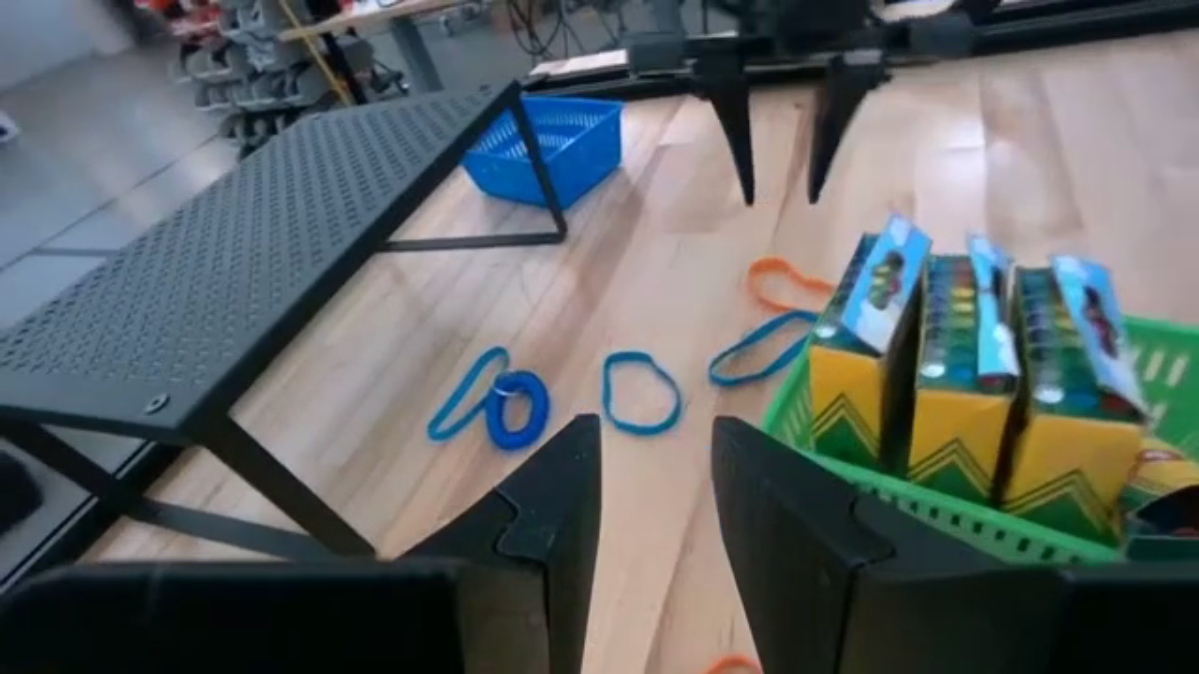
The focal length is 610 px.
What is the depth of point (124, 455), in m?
0.42
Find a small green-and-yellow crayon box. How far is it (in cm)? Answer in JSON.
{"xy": [967, 367], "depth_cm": 19.6}
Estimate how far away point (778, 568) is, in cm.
7.7
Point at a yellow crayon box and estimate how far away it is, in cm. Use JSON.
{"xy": [1080, 427], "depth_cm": 17.6}
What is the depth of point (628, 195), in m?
0.55
